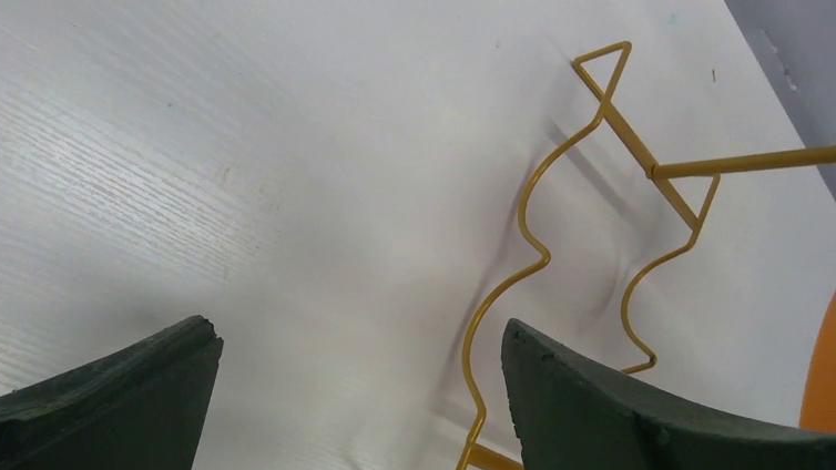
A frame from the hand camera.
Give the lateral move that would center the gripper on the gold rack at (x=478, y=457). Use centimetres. right by 7.9
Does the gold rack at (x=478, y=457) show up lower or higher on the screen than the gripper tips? lower
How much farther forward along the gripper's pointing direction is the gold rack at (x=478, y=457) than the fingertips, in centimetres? 3.0
